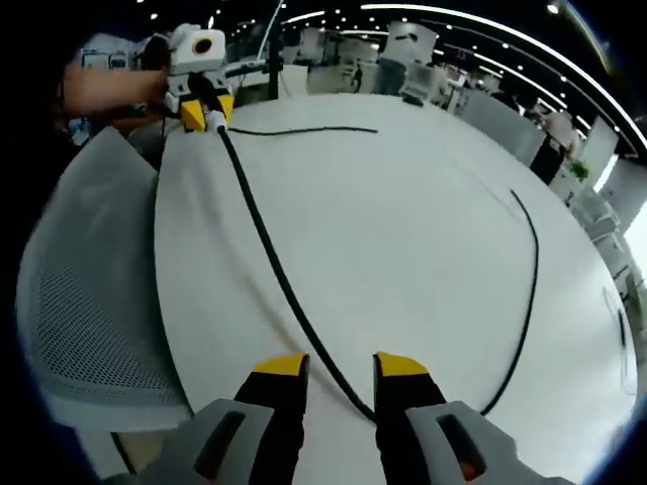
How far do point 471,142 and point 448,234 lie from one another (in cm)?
55.6

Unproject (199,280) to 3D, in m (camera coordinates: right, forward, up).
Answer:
(-0.138, 0.191, -0.031)

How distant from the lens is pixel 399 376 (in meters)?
0.08

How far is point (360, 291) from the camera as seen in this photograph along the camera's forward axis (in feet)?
0.66

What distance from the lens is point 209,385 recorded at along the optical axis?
5.25 inches

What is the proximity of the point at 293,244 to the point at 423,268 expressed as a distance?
146 millimetres

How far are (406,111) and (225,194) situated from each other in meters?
0.70

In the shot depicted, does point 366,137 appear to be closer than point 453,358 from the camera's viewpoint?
No

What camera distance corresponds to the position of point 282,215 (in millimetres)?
251

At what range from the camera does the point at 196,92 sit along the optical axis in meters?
0.19

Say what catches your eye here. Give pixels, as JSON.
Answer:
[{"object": "cable", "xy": [274, 263]}]

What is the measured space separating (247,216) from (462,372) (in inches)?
11.63

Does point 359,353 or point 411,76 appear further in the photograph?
point 411,76

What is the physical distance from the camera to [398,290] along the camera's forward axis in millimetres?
206

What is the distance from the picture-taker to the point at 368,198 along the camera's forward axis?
0.28 metres

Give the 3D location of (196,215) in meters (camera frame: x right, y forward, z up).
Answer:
(-0.181, 0.242, 0.047)

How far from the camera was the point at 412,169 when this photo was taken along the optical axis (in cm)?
35.2

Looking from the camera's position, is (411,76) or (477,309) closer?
(477,309)
